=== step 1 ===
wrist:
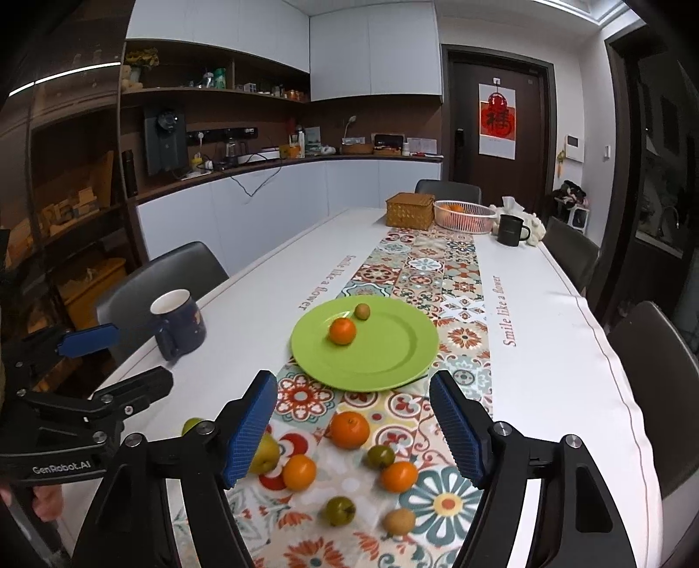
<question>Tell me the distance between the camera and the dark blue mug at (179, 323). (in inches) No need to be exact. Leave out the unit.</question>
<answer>14</answer>
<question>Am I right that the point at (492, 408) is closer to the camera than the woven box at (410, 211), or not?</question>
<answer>Yes.</answer>
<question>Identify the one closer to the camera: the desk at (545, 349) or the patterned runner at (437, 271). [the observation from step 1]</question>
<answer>desk</answer>
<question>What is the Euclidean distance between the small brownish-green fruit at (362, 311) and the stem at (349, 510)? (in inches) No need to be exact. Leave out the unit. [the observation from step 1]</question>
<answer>12</answer>
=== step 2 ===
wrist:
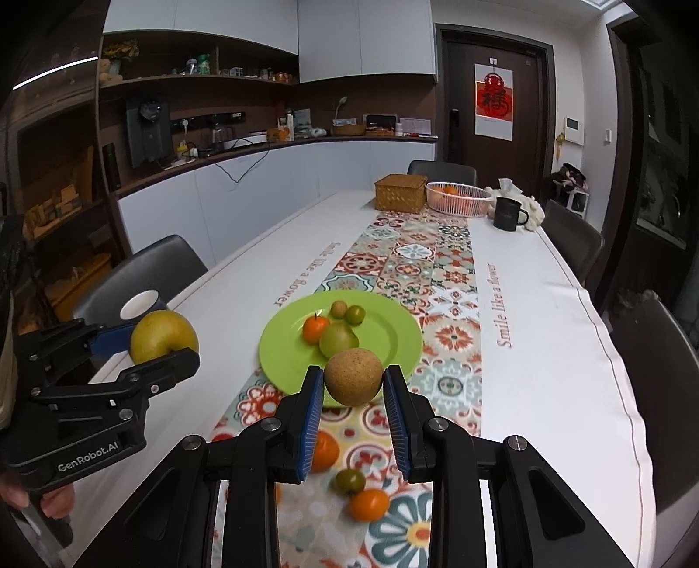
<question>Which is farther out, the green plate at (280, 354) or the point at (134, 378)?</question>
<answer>green plate at (280, 354)</answer>
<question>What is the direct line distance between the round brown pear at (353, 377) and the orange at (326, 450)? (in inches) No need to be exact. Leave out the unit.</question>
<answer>6</answer>
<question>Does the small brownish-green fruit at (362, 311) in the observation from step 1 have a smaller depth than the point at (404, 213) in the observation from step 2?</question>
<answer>Yes.</answer>
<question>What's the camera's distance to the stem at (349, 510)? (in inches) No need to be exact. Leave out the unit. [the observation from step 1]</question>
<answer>7</answer>
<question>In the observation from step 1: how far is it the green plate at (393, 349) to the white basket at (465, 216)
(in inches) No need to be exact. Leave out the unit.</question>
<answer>27</answer>
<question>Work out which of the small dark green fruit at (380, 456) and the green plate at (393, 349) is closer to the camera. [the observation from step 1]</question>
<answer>small dark green fruit</answer>
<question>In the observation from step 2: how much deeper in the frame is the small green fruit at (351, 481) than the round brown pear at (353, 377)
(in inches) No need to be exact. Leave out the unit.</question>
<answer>3</answer>
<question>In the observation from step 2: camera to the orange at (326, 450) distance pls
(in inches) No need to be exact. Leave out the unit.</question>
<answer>9</answer>
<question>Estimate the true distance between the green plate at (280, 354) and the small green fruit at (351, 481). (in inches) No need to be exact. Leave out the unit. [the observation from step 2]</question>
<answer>8</answer>
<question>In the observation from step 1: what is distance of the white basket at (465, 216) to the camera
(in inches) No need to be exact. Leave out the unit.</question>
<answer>34</answer>
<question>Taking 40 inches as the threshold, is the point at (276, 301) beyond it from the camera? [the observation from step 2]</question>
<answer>No.</answer>
